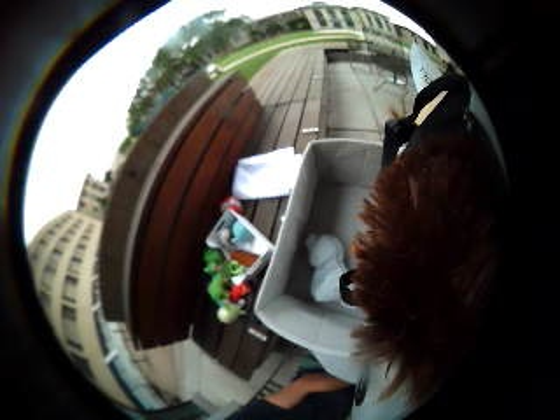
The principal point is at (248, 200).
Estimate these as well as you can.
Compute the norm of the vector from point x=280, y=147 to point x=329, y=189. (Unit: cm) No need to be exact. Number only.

71

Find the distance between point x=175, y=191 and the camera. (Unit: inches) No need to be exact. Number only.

30

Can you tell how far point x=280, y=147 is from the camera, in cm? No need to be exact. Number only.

95

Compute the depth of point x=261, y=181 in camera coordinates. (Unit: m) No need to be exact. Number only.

0.87

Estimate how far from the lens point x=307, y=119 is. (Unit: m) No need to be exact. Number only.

0.94

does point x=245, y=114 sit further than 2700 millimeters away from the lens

no

